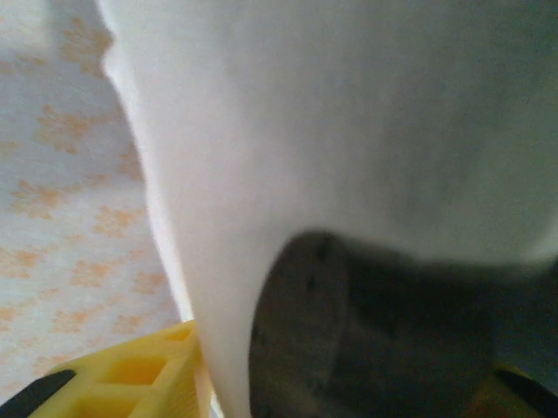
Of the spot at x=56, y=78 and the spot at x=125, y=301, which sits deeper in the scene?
The spot at x=125, y=301.
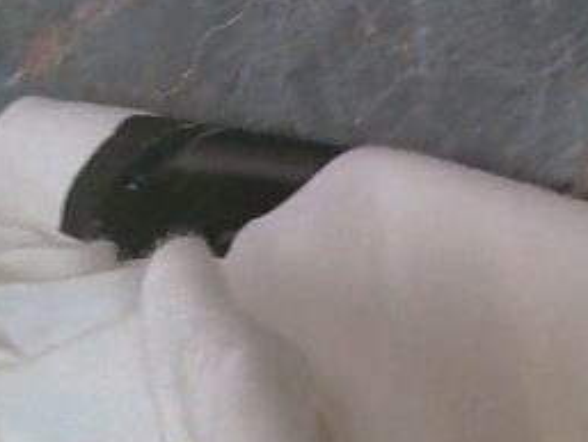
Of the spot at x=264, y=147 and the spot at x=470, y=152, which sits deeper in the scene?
The spot at x=264, y=147.
